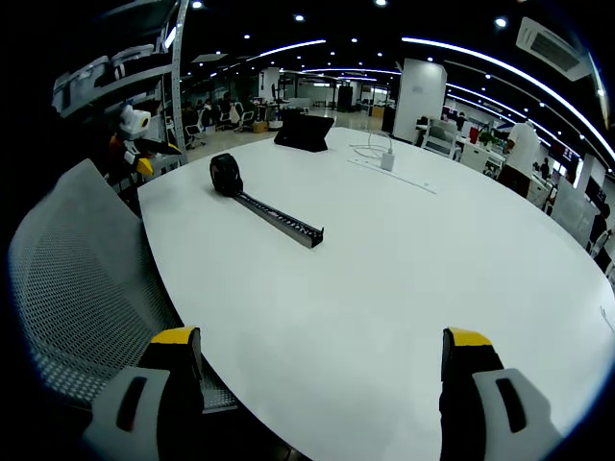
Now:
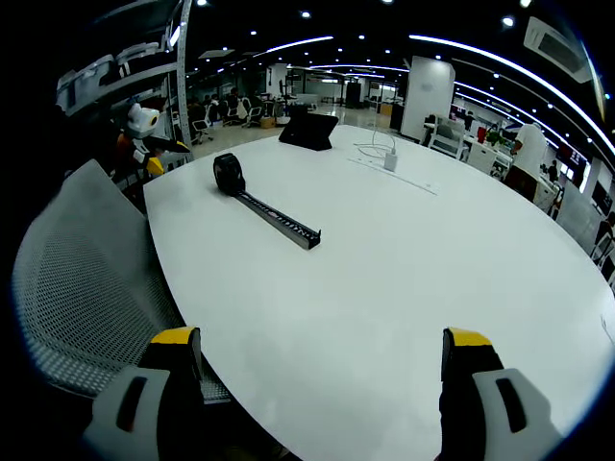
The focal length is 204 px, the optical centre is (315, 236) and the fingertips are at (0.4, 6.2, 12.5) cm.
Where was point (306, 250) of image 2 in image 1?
[308, 248]
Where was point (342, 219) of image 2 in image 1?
[342, 217]
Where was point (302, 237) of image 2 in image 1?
[304, 236]
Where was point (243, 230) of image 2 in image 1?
[243, 229]
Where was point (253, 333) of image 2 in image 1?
[252, 333]
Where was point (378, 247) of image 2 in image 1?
[381, 244]
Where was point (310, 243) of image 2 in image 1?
[313, 241]
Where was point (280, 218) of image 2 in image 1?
[280, 217]
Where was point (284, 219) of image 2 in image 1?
[285, 218]
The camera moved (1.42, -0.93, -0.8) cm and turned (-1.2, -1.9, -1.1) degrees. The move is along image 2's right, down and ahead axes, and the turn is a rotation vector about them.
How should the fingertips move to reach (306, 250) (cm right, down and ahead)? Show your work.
In image 1: (308, 248)
Lens distortion: small
With the camera's turn undone = (308, 248) rotated by (1.2, 1.9, 1.1) degrees = (315, 244)
Disparity in x = 315 - 306 = 9 px, too small to triangulate
Estimated depth: about 30.3 cm
Right of the camera = (x - centre x) * depth / focal length = (306 - 315) * 30.3 / 204 = -1.3 cm
Down from the camera = (y - centre y) * depth / focal length = (250 - 236) * 30.3 / 204 = 2.1 cm
Offset = (right, down, depth) - fingertips = (-1.3, 2.1, 30.3) - (0.4, 6.2, 12.5) = (-1.7, -4.1, 17.8) cm
Is that point where the fingertips would close? no
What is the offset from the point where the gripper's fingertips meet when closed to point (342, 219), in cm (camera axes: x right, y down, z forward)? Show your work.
In image 1: (342, 217)
Lens distortion: small
With the camera's turn undone = (342, 217) rotated by (1.2, 1.9, 1.1) degrees = (349, 213)
Disparity in x = 349 - 342 = 7 px, too small to triangulate
Estimated depth: about 36.7 cm
Right of the camera = (x - centre x) * depth / focal length = (342 - 315) * 36.7 / 204 = 4.9 cm
Down from the camera = (y - centre y) * depth / focal length = (219 - 236) * 36.7 / 204 = -3.1 cm
Offset = (right, down, depth) - fingertips = (4.9, -3.1, 36.7) - (0.4, 6.2, 12.5) = (4.5, -9.3, 24.2) cm
Is that point where the fingertips would close? no
